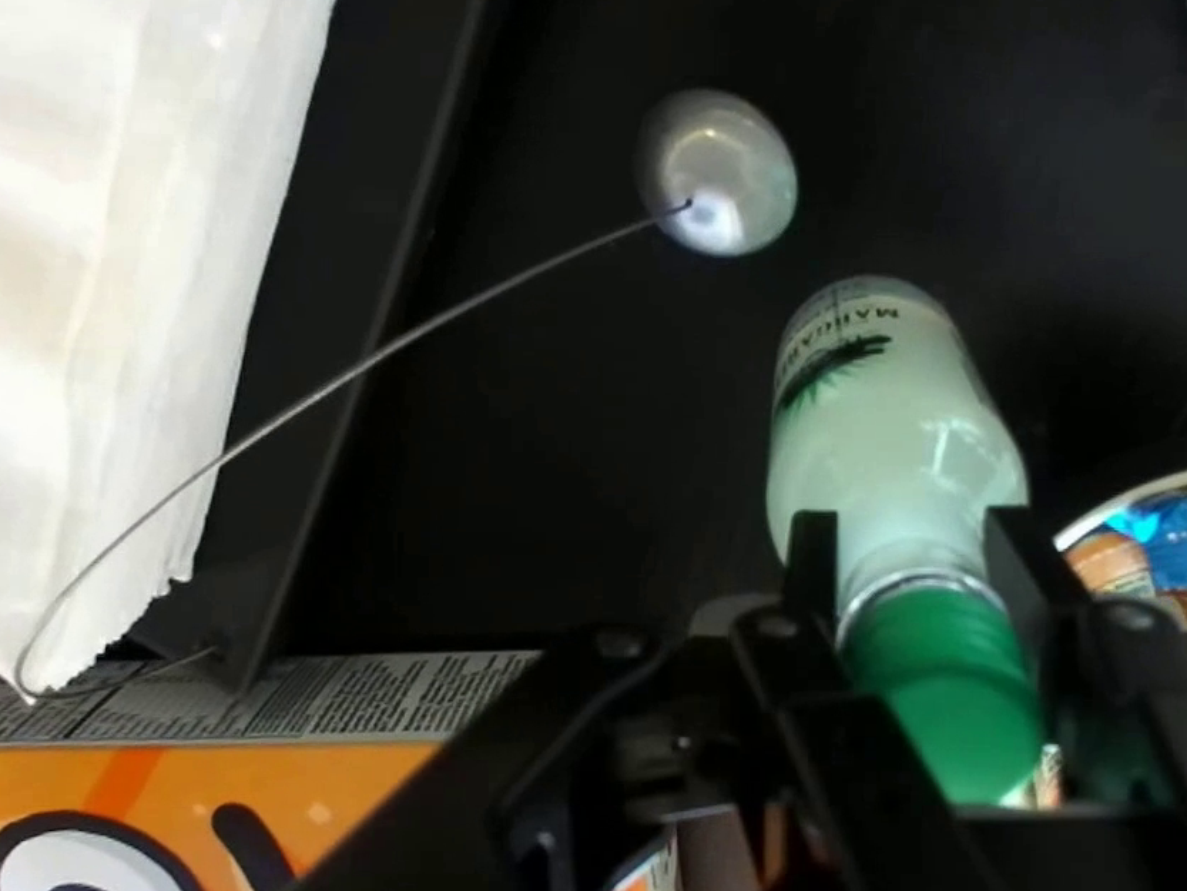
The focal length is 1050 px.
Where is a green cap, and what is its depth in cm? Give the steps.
Pixel: (928, 649)
Edges: (886, 597), (1032, 775)
Size in pixels = √((1032 - 886)² + (775 - 597)²) = 230 px
True size ≈ 2.9 cm
Depth = focal length · true size / size in pixels = 1050 · 2.9 / 230 = 13.2 cm
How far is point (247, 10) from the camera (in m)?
0.18
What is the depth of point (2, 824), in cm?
29.2
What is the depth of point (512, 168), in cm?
26.3
